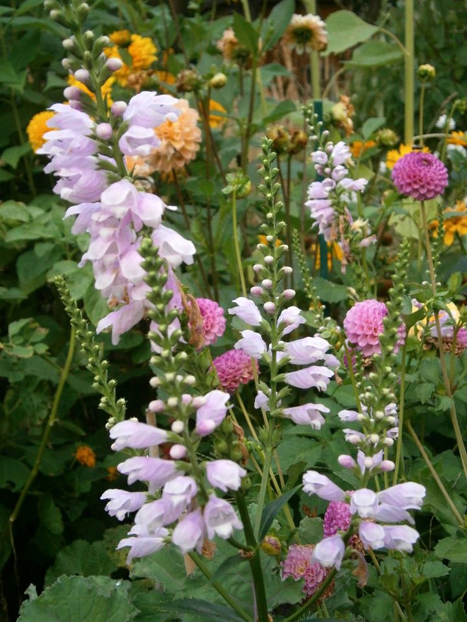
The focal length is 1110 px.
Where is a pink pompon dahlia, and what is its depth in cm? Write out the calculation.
Location: (369, 326)
Edge pixels: (352, 306), (395, 352)
Apparent span = sqrt((395 - 352)^2 + (352 - 306)^2) = 63 px
True span ≈ 5.0 cm
Depth = focal length * true span / apparent span = 1110 * 5.0 / 63 = 88.1 cm
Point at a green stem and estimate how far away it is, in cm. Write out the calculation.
Location: (47, 429)
Edge pixels: (11, 543), (74, 328)
Apparent span = sqrt((74 - 11)^2 + (543 - 328)^2) = 224 px
True span ≈ 22.5 cm
Depth = focal length * true span / apparent span = 1110 * 22.5 / 224 = 111.5 cm
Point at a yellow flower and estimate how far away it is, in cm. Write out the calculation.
Location: (172, 144)
Edge pixels: (144, 175), (198, 114)
Apparent span = sqrt((198 - 144)^2 + (175 - 114)^2) = 81 px
True span ≈ 8.9 cm
Depth = focal length * true span / apparent span = 1110 * 8.9 / 81 = 122.0 cm
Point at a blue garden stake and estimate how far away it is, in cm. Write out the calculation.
Location: (320, 178)
Edge pixels: (317, 99), (323, 278)
Apparent span = sqrt((323 - 317)^2 + (278 - 99)^2) = 179 px
True span ≈ 19.5 cm
Depth = focal length * true span / apparent span = 1110 * 19.5 / 179 = 120.9 cm
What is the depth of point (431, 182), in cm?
103.3
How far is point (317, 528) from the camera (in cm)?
84.4
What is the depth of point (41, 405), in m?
1.161
